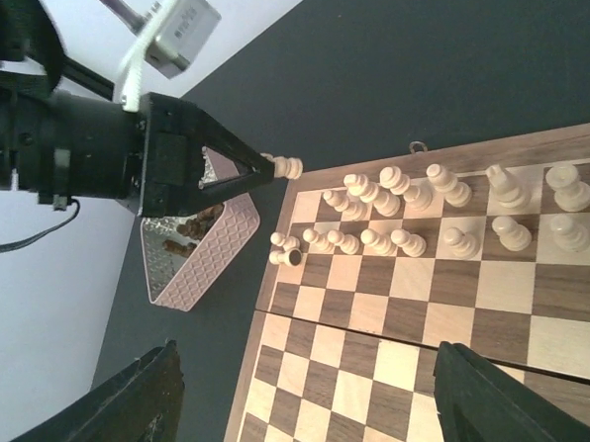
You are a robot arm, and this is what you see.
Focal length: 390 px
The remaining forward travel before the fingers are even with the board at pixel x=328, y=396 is 0.133 m.
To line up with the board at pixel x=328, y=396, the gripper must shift right.
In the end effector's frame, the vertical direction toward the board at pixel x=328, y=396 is down.
